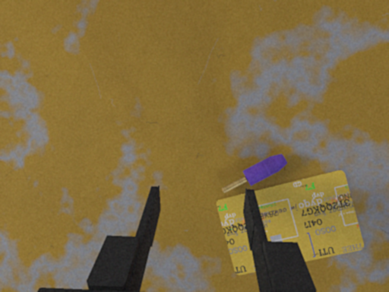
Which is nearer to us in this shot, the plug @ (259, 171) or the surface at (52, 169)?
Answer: plug @ (259, 171)
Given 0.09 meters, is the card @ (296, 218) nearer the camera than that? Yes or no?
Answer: no
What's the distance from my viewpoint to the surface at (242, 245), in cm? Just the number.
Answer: 18.3
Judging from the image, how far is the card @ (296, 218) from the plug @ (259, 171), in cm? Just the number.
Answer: 4.2
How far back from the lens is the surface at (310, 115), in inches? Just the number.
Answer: 6.9
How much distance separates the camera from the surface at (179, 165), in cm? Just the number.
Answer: 18.6
